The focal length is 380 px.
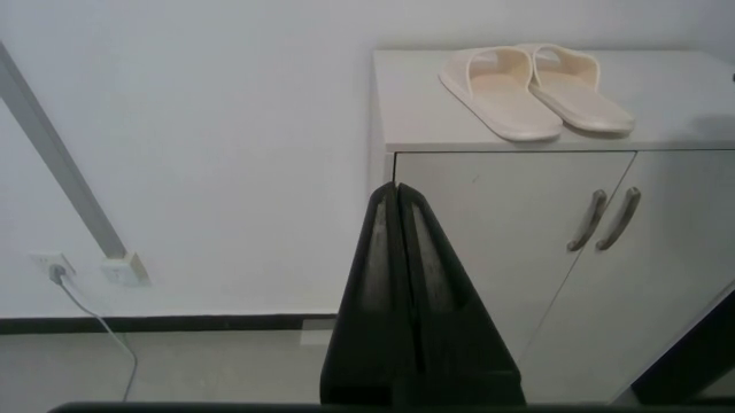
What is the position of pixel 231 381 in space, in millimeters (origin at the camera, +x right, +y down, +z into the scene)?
(-294, 382, 840)

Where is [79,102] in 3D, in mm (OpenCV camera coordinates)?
(-416, -159, 554)

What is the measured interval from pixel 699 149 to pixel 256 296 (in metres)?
0.790

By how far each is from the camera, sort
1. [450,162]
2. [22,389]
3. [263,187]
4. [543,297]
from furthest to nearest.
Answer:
[22,389] → [263,187] → [543,297] → [450,162]

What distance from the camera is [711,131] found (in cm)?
36.3

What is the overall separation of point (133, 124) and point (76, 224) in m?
0.265

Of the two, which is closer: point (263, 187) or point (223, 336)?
point (263, 187)

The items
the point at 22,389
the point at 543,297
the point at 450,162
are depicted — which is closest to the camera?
the point at 450,162

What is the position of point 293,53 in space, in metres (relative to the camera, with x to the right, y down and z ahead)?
(-0.097, -0.219, 0.526)

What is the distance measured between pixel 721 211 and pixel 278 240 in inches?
25.66

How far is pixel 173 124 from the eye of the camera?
58.1cm

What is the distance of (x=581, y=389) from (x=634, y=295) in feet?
1.000

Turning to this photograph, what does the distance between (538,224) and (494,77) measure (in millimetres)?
162

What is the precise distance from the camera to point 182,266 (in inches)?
30.66

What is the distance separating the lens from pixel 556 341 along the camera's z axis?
564 millimetres

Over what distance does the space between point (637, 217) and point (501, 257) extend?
148mm

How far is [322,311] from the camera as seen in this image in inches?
35.27

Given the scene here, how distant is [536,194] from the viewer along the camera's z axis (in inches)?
14.49

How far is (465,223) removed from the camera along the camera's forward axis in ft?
1.269

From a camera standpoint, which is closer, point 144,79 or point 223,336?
point 144,79

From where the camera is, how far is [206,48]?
51.5cm

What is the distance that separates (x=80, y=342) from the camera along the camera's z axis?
886 mm

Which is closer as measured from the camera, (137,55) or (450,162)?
(450,162)
